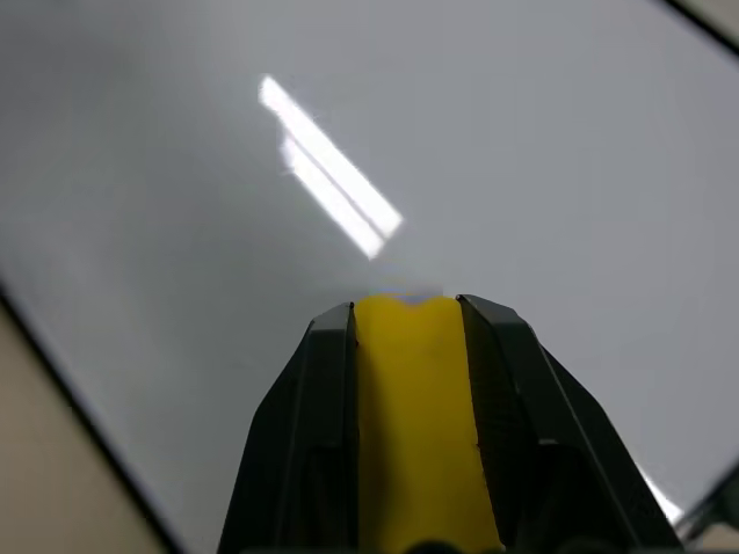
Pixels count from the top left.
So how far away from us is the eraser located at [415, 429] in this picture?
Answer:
85 mm.
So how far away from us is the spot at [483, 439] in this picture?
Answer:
80 mm.
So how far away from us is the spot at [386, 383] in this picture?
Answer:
88 mm.
